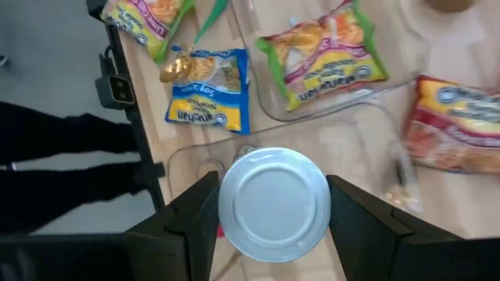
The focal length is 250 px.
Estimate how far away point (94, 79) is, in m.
1.431
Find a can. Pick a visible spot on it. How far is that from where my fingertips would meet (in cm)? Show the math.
Where the fingertips would meet: pixel (274, 184), depth ≈ 10.9 cm
Can: pixel (273, 204), depth ≈ 9.5 cm
Forward = object depth - fingertip depth = 9.5 - 10.9 = -1.4 cm
Right of the fingertips ≈ -0.2 cm
Down from the fingertips ≈ 0.5 cm
Distance = √(forward² + right² + down²) = √((-1.4)² + (-0.2)² + 0.5²) = 1.5 cm
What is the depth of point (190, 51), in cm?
37.7
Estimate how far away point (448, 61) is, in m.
0.325
